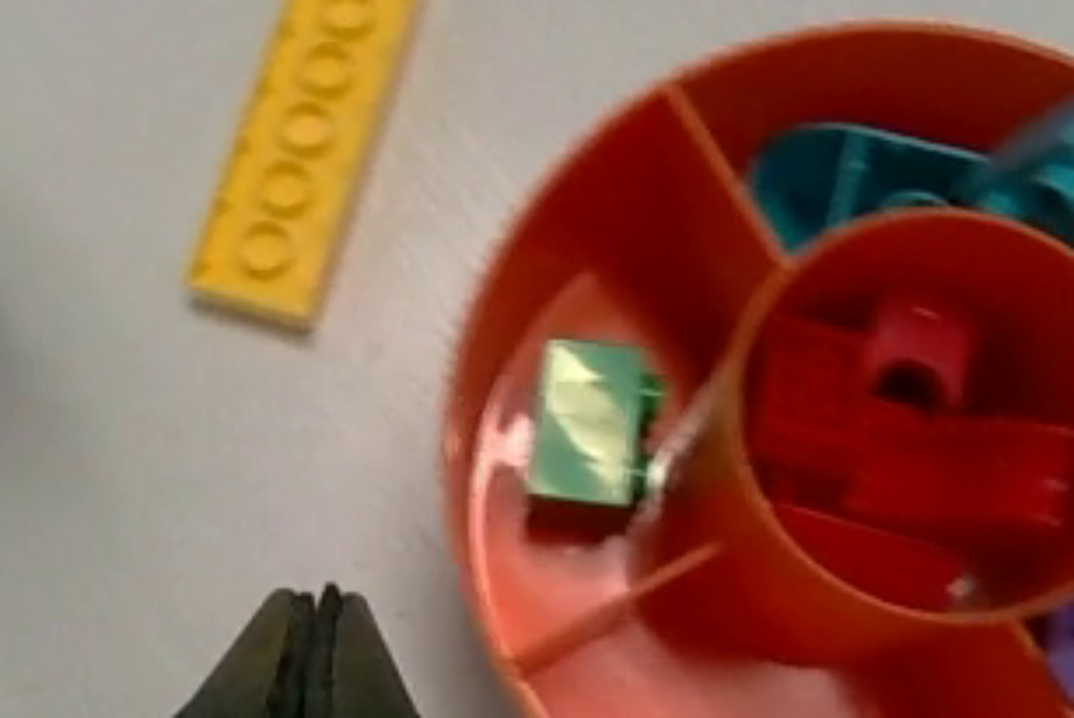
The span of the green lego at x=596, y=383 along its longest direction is 3 centimeters.
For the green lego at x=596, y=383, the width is 2 centimeters.
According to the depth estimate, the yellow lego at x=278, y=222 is 33 centimeters from the camera.
